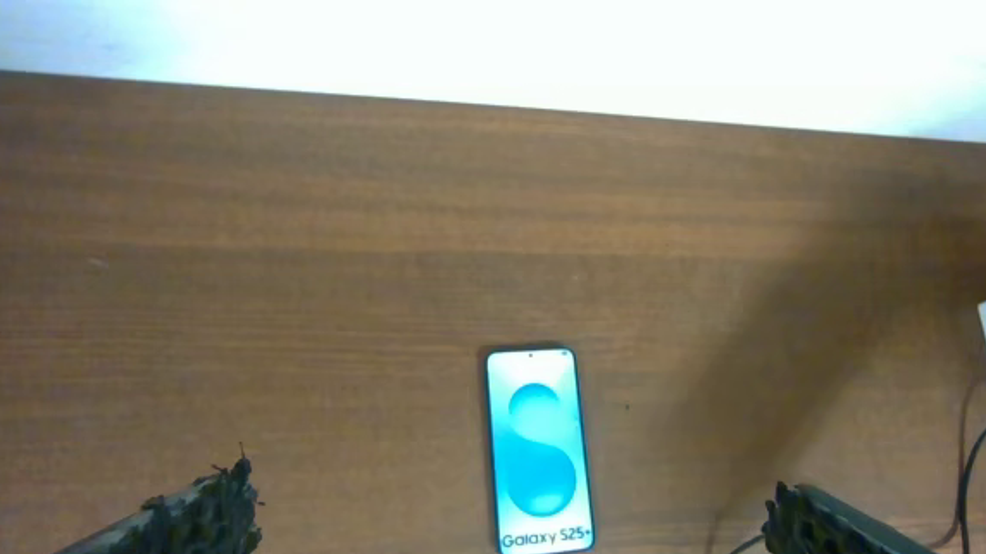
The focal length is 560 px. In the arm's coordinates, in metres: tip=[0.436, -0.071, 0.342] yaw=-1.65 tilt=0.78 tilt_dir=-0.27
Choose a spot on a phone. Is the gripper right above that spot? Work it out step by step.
Phone: at (540, 451)
Where the gripper would land: (436, 495)
Gap right in the image ≈ 0.080 m
Gap up in the image ≈ 0.033 m
Image right, in the arm's axes = (cos(yaw), sin(yaw)) = (cos(-1.65), sin(-1.65)) = (-0.079, -0.997)
Image up, in the arm's axes = (-sin(yaw), cos(yaw)) = (0.997, -0.079)
Move = gap right · image right + gap up · image up = 0.080 · (-0.079, -0.997) + 0.033 · (0.997, -0.079) = (0.027, -0.082) m
Target = tip + move = (0.436, -0.071) + (0.027, -0.082) = (0.463, -0.153) m
Length of the move = √(0.027² + (-0.082)²) = 0.086 m
Lined up (within 0.02 m)? 0.086 ≥ 0.02, so no
